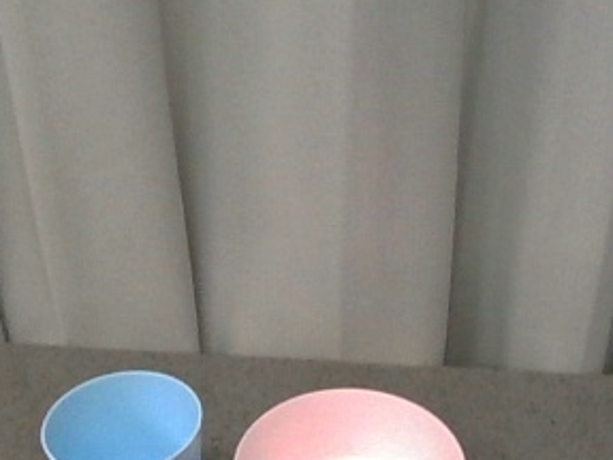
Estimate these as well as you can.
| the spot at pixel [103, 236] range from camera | 545 mm |
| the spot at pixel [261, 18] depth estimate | 481 mm |
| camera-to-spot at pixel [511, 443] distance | 509 mm |
